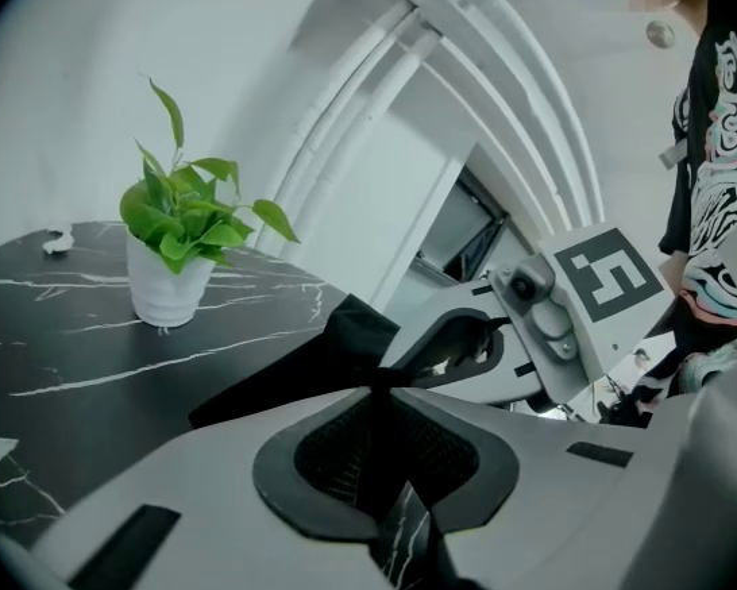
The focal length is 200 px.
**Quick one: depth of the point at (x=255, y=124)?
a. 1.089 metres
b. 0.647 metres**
b. 0.647 metres

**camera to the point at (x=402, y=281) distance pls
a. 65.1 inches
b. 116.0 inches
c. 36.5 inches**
a. 65.1 inches

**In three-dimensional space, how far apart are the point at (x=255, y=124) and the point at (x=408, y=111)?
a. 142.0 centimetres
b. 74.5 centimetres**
b. 74.5 centimetres

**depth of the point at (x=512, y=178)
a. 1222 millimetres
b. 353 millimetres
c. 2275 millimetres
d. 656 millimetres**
a. 1222 millimetres

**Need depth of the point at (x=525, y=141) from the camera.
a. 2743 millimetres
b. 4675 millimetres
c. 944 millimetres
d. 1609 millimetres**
c. 944 millimetres

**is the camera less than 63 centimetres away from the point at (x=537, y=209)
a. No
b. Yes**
a. No

